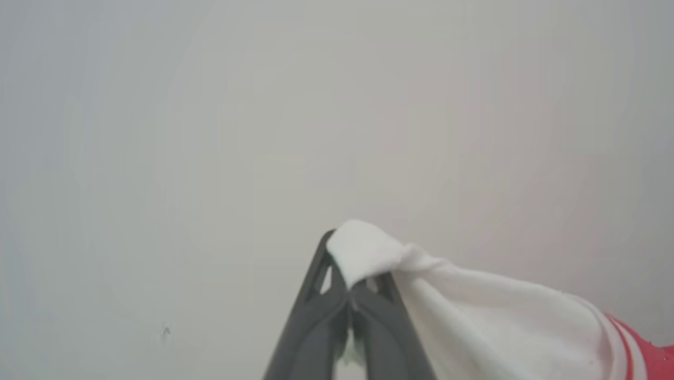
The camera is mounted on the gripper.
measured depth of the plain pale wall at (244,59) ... 0.348 m.
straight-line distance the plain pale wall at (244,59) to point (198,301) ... 0.215 m.
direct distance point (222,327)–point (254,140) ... 0.165 m.
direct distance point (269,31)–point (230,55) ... 0.040 m.
